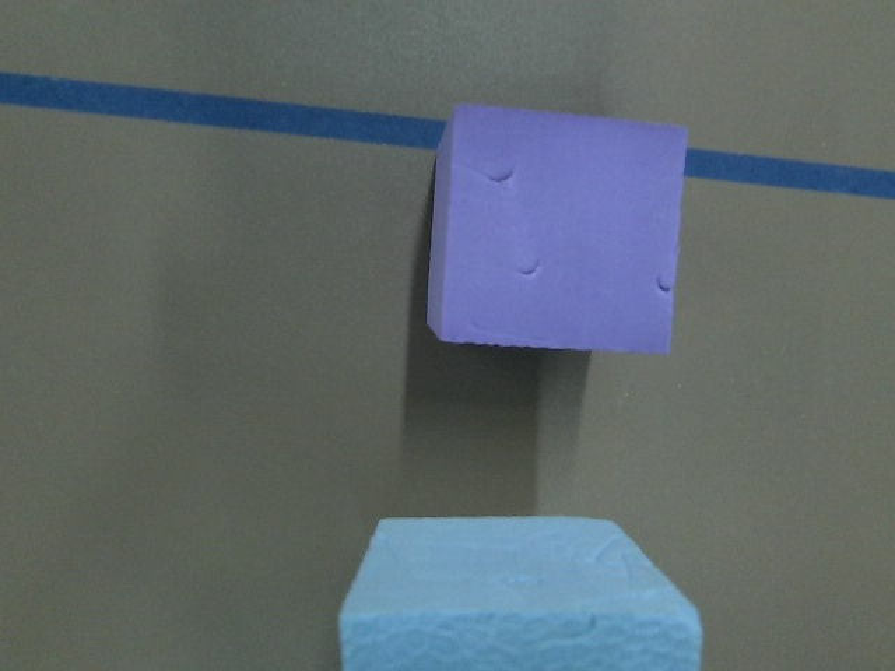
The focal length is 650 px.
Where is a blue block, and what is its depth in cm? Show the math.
Location: (518, 596)
Edges: (347, 594), (681, 594)
Span in pixels = 681 - 347 = 334 px
Real span ~ 6.2 cm
Depth = focal length * real span / span in pixels = 650 * 6.2 / 334 = 12.1 cm
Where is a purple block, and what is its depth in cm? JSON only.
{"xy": [557, 231], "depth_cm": 16.4}
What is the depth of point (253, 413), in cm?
21.9
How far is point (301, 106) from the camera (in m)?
0.21
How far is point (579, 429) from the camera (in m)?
0.23
